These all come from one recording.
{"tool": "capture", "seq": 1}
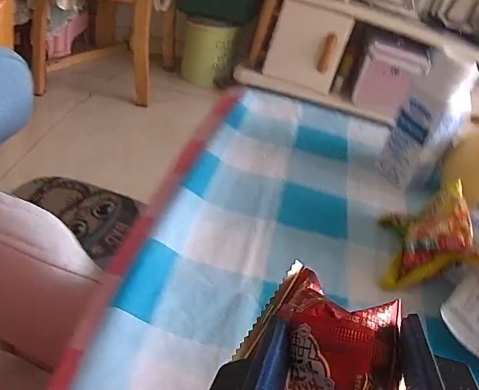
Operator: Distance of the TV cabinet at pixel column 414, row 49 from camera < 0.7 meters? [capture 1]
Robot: no
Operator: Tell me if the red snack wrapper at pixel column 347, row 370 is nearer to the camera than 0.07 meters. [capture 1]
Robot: no
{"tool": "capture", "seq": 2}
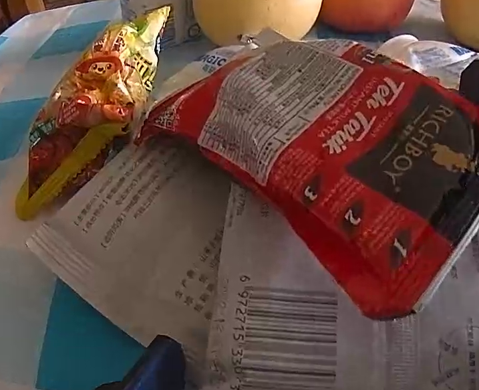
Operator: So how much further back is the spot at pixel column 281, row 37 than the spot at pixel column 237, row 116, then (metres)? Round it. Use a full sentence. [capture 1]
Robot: Behind the spot at pixel column 237, row 116, at a greater camera distance, sits the spot at pixel column 281, row 37, by 0.92 meters.
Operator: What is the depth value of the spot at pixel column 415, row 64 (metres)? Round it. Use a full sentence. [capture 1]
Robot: From the lens, the spot at pixel column 415, row 64 is about 1.25 meters away.
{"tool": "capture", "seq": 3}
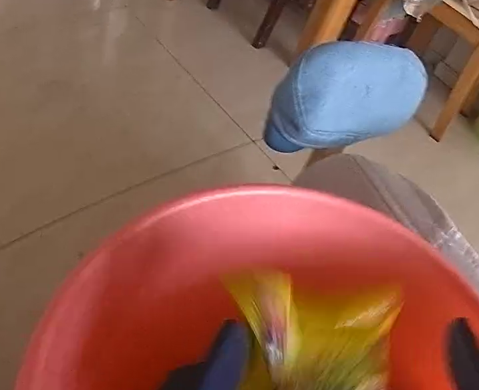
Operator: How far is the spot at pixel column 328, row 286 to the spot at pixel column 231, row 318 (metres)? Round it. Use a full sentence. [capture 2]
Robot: A string stretched from the spot at pixel column 328, row 286 to the spot at pixel column 231, row 318 would measure 0.03 meters.
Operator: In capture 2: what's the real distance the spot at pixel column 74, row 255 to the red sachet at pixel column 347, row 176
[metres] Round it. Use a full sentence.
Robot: The Euclidean distance from the spot at pixel column 74, row 255 to the red sachet at pixel column 347, row 176 measures 0.09 meters.
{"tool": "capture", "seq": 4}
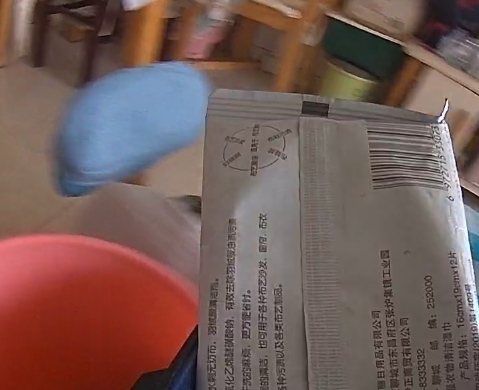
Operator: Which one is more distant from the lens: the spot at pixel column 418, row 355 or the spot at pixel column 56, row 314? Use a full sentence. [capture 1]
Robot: Checking the spot at pixel column 418, row 355 against the spot at pixel column 56, row 314, the farther from the camera turns out to be the spot at pixel column 56, row 314.
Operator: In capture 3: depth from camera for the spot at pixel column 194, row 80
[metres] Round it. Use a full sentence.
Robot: The spot at pixel column 194, row 80 is at a depth of 1.16 meters.
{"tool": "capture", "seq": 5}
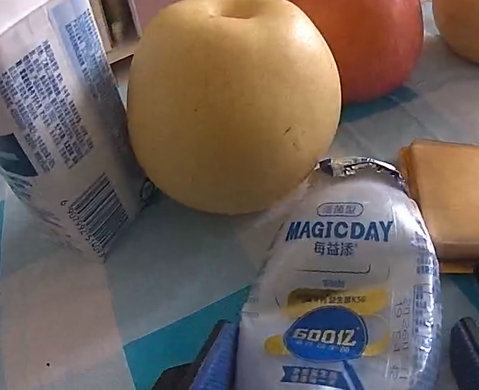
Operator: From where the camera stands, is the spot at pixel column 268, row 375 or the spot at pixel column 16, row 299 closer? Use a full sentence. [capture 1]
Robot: When the spot at pixel column 268, row 375 and the spot at pixel column 16, row 299 are compared by distance to the camera, the closer is the spot at pixel column 268, row 375.
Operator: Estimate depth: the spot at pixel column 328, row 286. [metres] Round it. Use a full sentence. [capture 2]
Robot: The spot at pixel column 328, row 286 lies at roughly 0.11 meters from the camera.
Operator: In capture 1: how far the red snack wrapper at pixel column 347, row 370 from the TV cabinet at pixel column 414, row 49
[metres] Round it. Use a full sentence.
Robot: The TV cabinet at pixel column 414, row 49 lies at a distance from the red snack wrapper at pixel column 347, row 370 of about 1.43 meters.
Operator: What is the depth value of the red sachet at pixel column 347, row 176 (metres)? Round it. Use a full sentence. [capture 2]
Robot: From where the picture was taken, the red sachet at pixel column 347, row 176 is about 0.09 meters away.
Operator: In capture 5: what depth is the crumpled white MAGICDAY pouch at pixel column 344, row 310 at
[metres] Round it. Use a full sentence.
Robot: The depth of the crumpled white MAGICDAY pouch at pixel column 344, row 310 is 0.10 meters.
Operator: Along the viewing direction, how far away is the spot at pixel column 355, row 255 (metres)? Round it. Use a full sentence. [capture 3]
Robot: As far as I can tell, the spot at pixel column 355, row 255 is 0.21 meters from the camera.
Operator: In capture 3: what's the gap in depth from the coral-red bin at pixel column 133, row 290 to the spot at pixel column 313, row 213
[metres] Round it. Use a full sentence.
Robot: The additional distance from the camera to the spot at pixel column 313, row 213, beyond the coral-red bin at pixel column 133, row 290, is 0.03 meters.
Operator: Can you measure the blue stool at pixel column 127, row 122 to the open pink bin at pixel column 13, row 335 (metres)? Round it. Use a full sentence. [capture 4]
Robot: The vector from the blue stool at pixel column 127, row 122 to the open pink bin at pixel column 13, row 335 has a length of 0.30 meters.
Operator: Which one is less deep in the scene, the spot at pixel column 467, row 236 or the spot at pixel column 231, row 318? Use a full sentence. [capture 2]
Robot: Weighing the spot at pixel column 467, row 236 against the spot at pixel column 231, row 318 for camera distance, the nearer is the spot at pixel column 467, row 236.
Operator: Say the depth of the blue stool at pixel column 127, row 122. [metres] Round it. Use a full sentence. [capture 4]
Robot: The range from the camera to the blue stool at pixel column 127, row 122 is 0.47 meters.
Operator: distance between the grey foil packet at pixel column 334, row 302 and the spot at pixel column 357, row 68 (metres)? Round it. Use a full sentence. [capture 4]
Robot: The segment joining the grey foil packet at pixel column 334, row 302 and the spot at pixel column 357, row 68 has a length of 1.49 meters.
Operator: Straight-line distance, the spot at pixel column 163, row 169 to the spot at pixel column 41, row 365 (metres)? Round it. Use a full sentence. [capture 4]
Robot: Between the spot at pixel column 163, row 169 and the spot at pixel column 41, row 365, the distance is 0.96 meters.
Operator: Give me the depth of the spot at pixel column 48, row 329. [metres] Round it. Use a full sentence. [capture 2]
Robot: The camera sees the spot at pixel column 48, row 329 at a depth of 0.14 meters.
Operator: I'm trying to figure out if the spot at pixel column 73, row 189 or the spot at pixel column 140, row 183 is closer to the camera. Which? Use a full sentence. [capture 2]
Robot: Of the two, the spot at pixel column 73, row 189 and the spot at pixel column 140, row 183, the one nearest the camera is the spot at pixel column 140, row 183.
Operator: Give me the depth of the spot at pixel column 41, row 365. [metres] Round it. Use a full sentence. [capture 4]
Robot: The spot at pixel column 41, row 365 appears at a camera distance of 0.22 meters.
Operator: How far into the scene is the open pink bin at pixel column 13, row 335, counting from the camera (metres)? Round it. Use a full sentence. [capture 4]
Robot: From the lens, the open pink bin at pixel column 13, row 335 is about 0.22 meters away.
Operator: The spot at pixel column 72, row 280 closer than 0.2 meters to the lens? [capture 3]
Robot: yes
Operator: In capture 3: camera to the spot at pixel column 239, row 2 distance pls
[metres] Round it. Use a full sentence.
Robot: The spot at pixel column 239, row 2 sits 1.57 meters from the camera.
